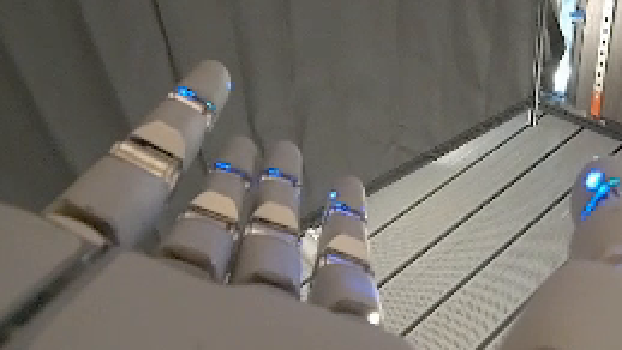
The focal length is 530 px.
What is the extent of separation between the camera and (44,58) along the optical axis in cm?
64.7

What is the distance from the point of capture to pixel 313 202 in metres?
0.991

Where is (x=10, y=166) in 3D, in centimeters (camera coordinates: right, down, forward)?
(-35.6, -1.1, 68.5)

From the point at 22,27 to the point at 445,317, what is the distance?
1.394 m

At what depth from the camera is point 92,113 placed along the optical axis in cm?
70.8

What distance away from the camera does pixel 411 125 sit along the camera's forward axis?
3.393 feet

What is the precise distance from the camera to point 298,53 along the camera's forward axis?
83.0 cm

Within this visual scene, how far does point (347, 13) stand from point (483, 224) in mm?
1265

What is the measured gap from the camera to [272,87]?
833 millimetres

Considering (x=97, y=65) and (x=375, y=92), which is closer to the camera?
(x=97, y=65)

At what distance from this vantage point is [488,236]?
72.78 inches

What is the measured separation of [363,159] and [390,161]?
0.231ft

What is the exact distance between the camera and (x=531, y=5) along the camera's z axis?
3.534 feet

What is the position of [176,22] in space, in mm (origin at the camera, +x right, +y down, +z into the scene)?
(-171, -185, 712)

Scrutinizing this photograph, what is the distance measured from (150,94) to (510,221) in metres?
1.501

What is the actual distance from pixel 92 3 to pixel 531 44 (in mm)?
893

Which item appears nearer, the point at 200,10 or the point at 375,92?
the point at 200,10

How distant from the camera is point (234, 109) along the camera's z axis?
2.676ft

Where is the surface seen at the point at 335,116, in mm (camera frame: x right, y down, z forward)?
(45, -95, 922)

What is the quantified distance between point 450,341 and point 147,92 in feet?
3.988
